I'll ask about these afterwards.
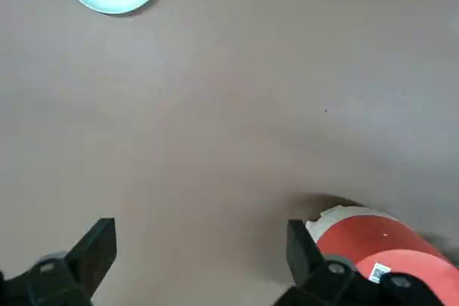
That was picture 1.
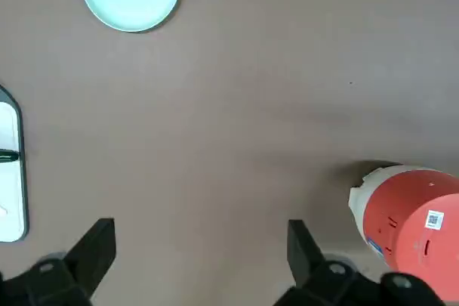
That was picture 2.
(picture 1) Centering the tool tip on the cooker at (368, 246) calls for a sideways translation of 21cm right.
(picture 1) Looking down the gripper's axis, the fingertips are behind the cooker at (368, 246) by 22cm.
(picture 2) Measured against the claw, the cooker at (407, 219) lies right.
